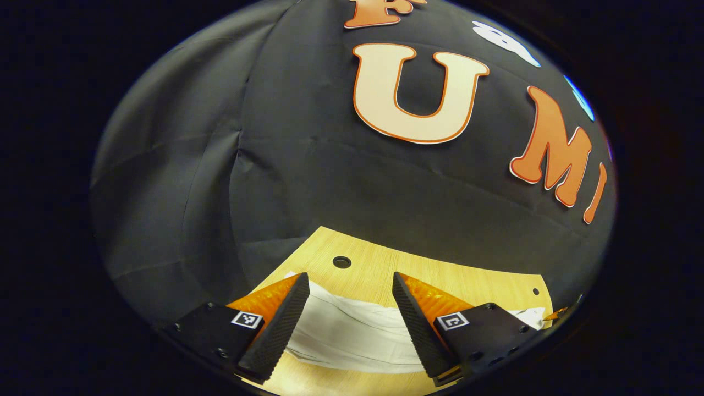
quick check: pixel [210, 190] or pixel [217, 237] closer to cam? Reply in plain English.
pixel [210, 190]

Pixel [270, 161] is it farther from camera than pixel [453, 164]?
yes

What's the as-the-crow-flies distance from pixel [478, 158] to pixel [210, 190]? (in centimetres) Reply in plain English.
Straight line: 66.4 centimetres.

